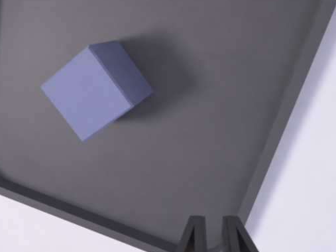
Distance of the cube at (96,87) from the lens?
A) 5 inches
B) 8 inches
B) 8 inches
The tray at (195,62) to the cube at (96,87), how far?
A) 2 inches
B) 3 inches
B) 3 inches
Can you measure the spot at pixel (27,36) to the spot at pixel (258,151)?
A) 7 inches
B) 4 inches
A) 7 inches
From the camera, how far is the tray at (195,62)?
A) 20 inches
B) 9 inches
C) 13 inches
D) 6 inches
B) 9 inches
Estimate the distance from the camera to the spot at pixel (154,165).
A) 22 inches
B) 47 inches
C) 10 inches
D) 100 inches
C) 10 inches
